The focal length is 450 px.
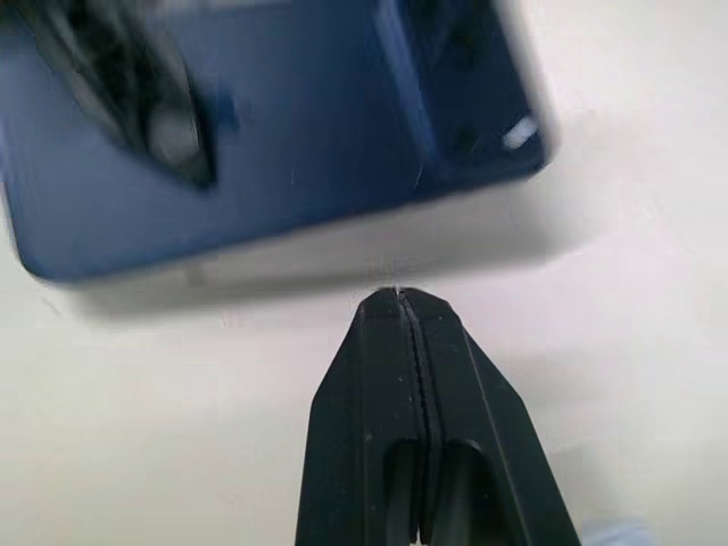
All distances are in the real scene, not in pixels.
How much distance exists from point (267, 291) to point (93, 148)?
0.062 m

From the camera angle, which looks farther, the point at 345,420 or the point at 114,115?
the point at 114,115

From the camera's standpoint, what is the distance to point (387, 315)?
0.078m

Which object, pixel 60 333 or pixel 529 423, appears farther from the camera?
pixel 60 333

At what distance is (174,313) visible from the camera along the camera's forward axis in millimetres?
135

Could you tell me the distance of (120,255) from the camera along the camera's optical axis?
118 mm

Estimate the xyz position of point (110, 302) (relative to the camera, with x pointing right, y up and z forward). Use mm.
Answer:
(-74, -9, 133)

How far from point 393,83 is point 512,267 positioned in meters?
0.081

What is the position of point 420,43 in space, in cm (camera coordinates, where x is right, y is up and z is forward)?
(1.9, 7.2, 14.0)

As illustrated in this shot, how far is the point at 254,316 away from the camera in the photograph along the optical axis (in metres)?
0.137

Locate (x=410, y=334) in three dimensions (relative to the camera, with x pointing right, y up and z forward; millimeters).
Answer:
(8, -10, 73)

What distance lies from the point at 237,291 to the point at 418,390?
0.296ft

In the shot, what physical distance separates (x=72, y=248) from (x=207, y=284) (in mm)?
38

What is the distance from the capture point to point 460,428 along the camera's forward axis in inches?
2.33

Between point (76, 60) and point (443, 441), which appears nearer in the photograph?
point (443, 441)

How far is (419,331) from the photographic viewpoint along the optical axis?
74 millimetres

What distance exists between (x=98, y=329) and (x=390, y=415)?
106mm

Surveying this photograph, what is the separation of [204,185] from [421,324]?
79 mm

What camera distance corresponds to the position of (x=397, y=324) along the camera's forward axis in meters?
0.075

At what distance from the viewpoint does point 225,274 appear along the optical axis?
0.143 metres

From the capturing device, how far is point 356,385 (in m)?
0.065
